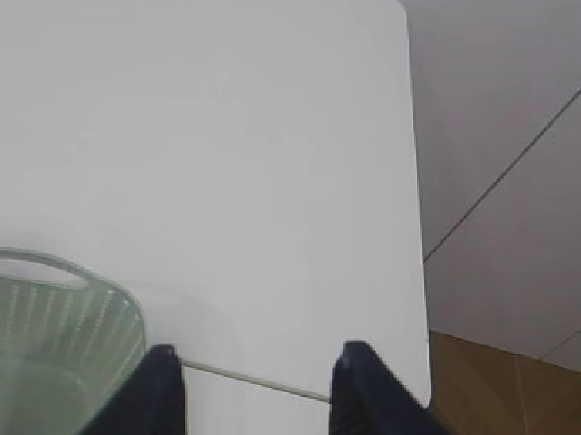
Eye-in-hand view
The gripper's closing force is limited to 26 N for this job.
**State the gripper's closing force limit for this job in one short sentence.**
The closing force limit is 26 N.

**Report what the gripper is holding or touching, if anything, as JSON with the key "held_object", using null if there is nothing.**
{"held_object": null}

**How far away does the basket near (19, 266) sit from the point where this was shot in cm? Use a full sentence.**
Looking through the camera, the basket near (19, 266) is about 40.8cm away.

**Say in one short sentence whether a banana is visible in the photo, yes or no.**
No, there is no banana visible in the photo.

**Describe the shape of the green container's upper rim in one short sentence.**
The rim is curved and rounded.

